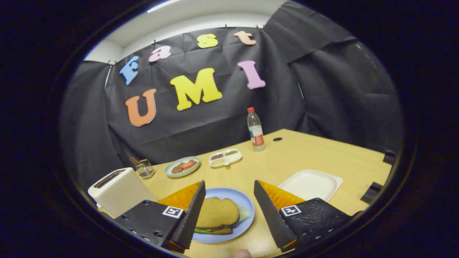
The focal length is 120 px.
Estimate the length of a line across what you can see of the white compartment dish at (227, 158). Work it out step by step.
True size ≈ 16.7 cm
Opposite edges: (208, 162), (241, 153)
Size in pixels = √((241 - 208)² + (162 - 153)²) = 34 px
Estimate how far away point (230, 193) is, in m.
0.262
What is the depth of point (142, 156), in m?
0.714
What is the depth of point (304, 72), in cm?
71.3
